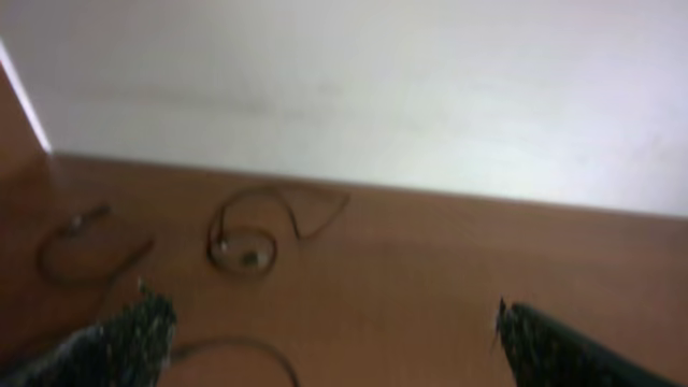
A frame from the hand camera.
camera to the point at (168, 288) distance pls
42.7 cm
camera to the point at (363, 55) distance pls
52.6 cm
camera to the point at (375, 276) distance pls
47.6 cm
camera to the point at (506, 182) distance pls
64.8 cm
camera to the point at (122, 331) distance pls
7.3 cm
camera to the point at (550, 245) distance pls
56.6 cm
